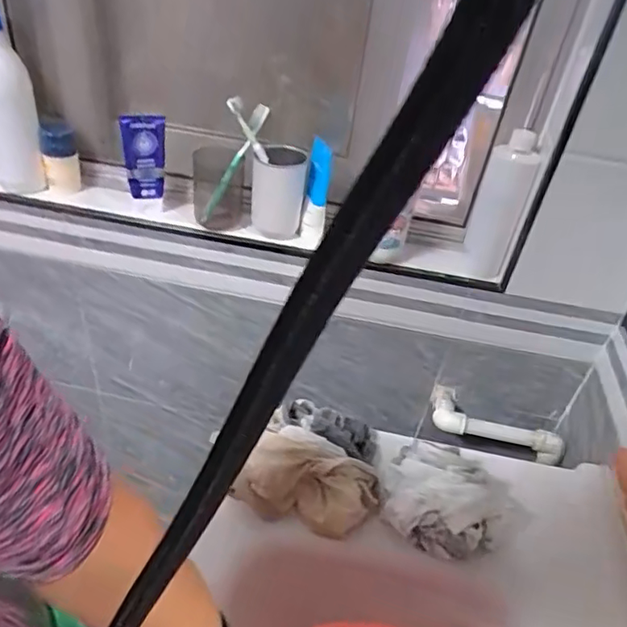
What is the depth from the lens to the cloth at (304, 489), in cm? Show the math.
Opposite edges: (257, 442), (376, 511)
Physical size parallel to the image plane ≈ 16.7 cm
Size in the image = sqrt((376 - 257)^2 + (511 - 442)^2) = 138 px
Focal length ≈ 550 px
Distance = focal length * physical size / size in the image = 550 * 16.7 / 138 = 66.6 cm
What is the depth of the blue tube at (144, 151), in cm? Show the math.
Opposite edges: (141, 114), (141, 199)
Physical size parallel to the image plane ≈ 12.5 cm
Size in the image = 199 - 114 = 85 px
Distance = focal length * physical size / size in the image = 550 * 12.5 / 85 = 80.9 cm
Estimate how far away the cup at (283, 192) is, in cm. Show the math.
Opposite edges: (282, 145), (276, 239)
Physical size parallel to the image plane ≈ 14.5 cm
Size in the image = sqrt((282 - 276)^2 + (239 - 145)^2) = 94 px
Distance = focal length * physical size / size in the image = 550 * 14.5 / 94 = 84.8 cm
